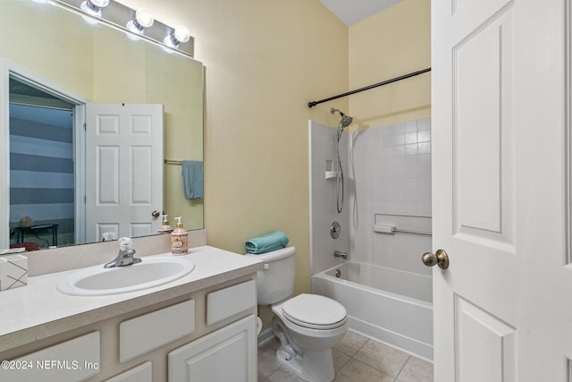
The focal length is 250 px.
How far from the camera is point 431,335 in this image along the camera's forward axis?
1.70 meters

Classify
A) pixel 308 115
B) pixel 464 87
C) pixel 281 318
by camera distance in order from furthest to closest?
pixel 308 115 → pixel 281 318 → pixel 464 87

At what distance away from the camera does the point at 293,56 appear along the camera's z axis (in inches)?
84.6

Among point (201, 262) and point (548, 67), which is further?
point (201, 262)

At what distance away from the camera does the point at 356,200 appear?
274cm

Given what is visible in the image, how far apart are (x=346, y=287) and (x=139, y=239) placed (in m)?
1.62

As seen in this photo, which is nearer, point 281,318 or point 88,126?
point 88,126

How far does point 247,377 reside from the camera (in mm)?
1095

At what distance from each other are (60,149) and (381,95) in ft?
8.48

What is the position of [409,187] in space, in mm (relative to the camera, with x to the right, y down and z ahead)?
(1182, -34, 2381)

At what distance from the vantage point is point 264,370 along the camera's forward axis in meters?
1.62

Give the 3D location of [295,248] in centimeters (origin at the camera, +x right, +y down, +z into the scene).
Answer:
(7, 44, 193)

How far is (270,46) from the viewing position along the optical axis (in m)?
1.95

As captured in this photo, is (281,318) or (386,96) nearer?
(281,318)

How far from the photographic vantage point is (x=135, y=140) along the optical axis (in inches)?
50.8

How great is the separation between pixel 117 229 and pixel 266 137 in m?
1.15

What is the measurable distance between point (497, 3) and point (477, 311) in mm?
798

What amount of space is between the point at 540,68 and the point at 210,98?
4.92 ft

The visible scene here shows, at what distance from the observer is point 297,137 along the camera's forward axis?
2.18 m

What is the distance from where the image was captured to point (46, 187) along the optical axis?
3.34ft

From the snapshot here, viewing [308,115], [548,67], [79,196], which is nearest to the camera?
[548,67]

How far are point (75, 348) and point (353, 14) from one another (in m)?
3.23

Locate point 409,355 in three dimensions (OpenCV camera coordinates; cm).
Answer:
(88, 116, 177)
